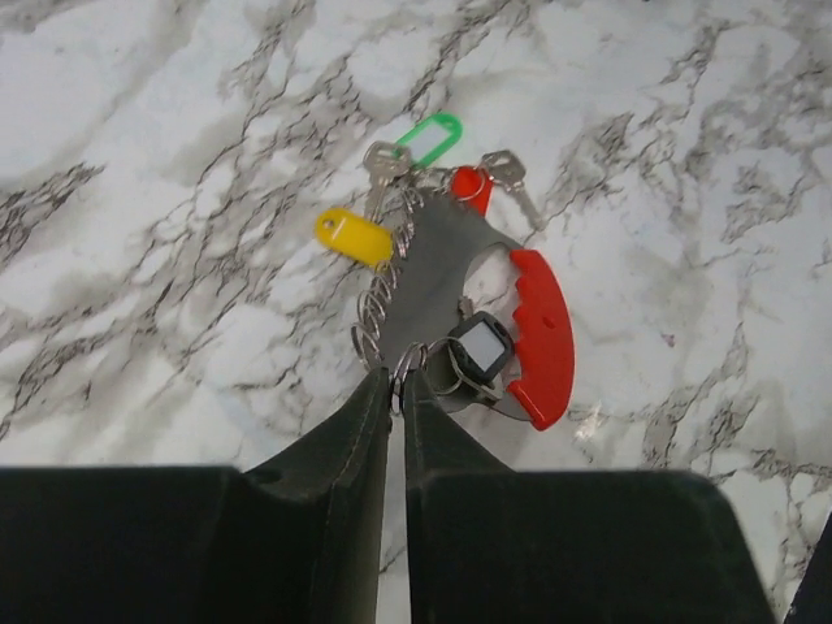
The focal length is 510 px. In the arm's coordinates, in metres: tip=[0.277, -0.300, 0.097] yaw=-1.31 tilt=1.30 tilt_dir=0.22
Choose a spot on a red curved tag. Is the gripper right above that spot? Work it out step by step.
Red curved tag: pixel (544, 347)
Spot straight below the gripper: (377, 437)
Gap right in the picture ≈ 0.061 m
Gap up in the picture ≈ 0.028 m
Picture right, in the arm's axes = (cos(yaw), sin(yaw)) = (cos(-1.31), sin(-1.31)) = (0.258, -0.966)
Picture up, in the arm's axes = (-sin(yaw), cos(yaw)) = (0.966, 0.258)
Move = gap right × picture right + gap up × picture up = 0.061 × (0.258, -0.966) + 0.028 × (0.966, 0.258) = (0.043, -0.052) m
New position = tip + move = (0.277, -0.300) + (0.043, -0.052) = (0.320, -0.352) m
Length of the move = √(0.043² + (-0.052)²) = 0.067 m
Lined up (within 0.02 m)? 0.067 ≥ 0.02, so no
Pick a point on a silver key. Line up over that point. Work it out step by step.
Silver key: pixel (503, 165)
Spot straight below the gripper: (377, 437)
Gap right in the picture ≈ 0.066 m
Gap up in the picture ≈ 0.154 m
Picture right, in the arm's axes = (cos(yaw), sin(yaw)) = (cos(-1.31), sin(-1.31)) = (0.258, -0.966)
Picture up, in the arm's axes = (-sin(yaw), cos(yaw)) = (0.966, 0.258)
Move = gap right × picture right + gap up × picture up = 0.066 × (0.258, -0.966) + 0.154 × (0.966, 0.258) = (0.166, -0.024) m
New position = tip + move = (0.277, -0.300) + (0.166, -0.024) = (0.443, -0.324) m
Length of the move = √(0.166² + (-0.024)²) = 0.168 m
Lined up before moving (within 0.02 m)? 0.168 ≥ 0.02, so no
